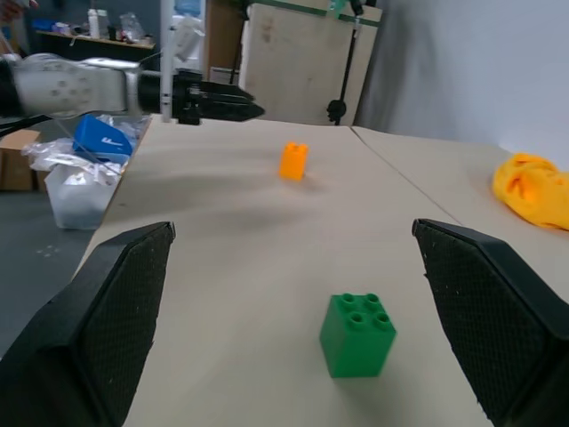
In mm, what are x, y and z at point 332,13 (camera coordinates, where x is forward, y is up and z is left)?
(1066, 608, -162)

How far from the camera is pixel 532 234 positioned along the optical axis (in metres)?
0.444

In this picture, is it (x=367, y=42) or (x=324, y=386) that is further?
(x=367, y=42)

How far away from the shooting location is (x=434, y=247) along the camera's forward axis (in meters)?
0.093

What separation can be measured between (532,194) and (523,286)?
508 mm

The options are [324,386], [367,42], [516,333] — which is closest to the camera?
[516,333]

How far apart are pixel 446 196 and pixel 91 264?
0.527 m

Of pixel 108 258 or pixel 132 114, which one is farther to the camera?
pixel 132 114

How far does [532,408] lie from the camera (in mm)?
60

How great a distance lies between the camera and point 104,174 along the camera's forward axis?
1.217 m

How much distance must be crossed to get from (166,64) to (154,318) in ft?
1.072

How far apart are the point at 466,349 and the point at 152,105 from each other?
1.246 ft

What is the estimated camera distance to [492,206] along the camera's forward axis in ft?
1.654

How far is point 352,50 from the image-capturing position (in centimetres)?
115.0

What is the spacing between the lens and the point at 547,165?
0.538 meters

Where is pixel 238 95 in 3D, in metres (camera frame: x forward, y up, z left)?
(0.392, 0.131, 0.046)

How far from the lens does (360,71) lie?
121.0 centimetres

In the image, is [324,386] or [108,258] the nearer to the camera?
[108,258]

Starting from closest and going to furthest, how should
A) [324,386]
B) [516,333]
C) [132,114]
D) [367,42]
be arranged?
[516,333] → [324,386] → [132,114] → [367,42]

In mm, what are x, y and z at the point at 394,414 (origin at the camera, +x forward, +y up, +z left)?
(198, -115, -65)

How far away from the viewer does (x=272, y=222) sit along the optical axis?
363 mm
